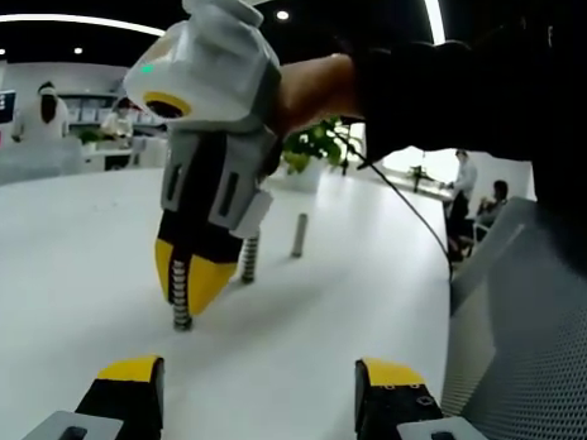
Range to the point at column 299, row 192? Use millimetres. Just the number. 942
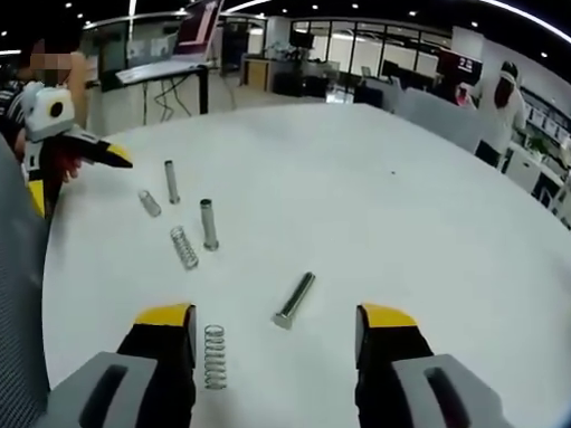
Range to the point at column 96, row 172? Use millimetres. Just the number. 340
